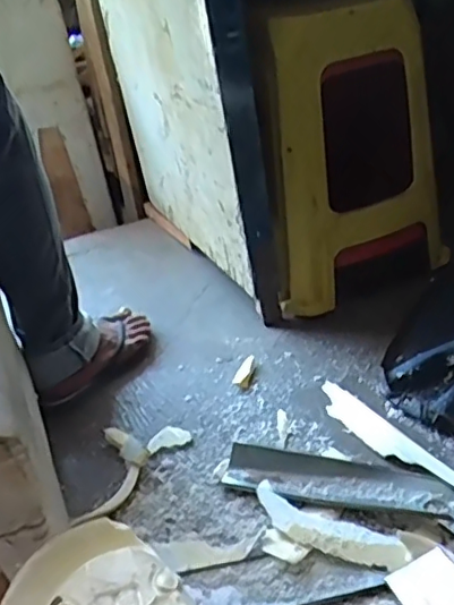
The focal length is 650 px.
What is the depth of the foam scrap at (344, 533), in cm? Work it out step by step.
Edges: (257, 486), (432, 548)
Real span: about 21.9 cm
Apparent span = sqrt((432 - 257)^2 + (548 - 486)^2) = 186 px
Distance from the camera = focal length * real span / apparent span = 650 * 21.9 / 186 = 76.5 cm
